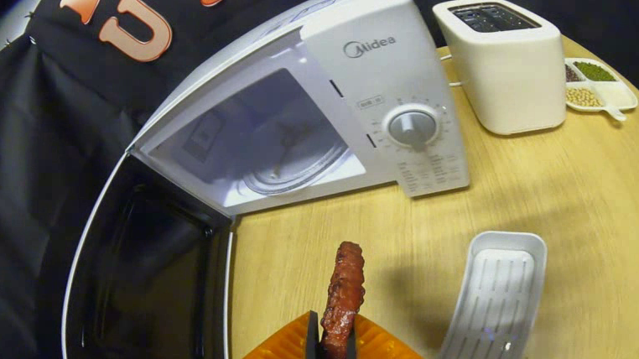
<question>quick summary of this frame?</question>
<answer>A gripper holds a reddish-brown sausage-like item over a wood-look table, facing an open white microwave with other kitchen items nearby.</answer>
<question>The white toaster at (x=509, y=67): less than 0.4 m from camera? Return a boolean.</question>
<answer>true</answer>
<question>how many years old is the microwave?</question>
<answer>Can't tell its age from a photo.</answer>
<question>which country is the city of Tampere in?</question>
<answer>Finland</answer>
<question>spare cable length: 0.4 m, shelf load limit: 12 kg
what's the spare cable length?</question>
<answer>The spare cable is 0.4 m long.</answer>
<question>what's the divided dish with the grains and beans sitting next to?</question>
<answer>It's next to the white toaster.</answer>
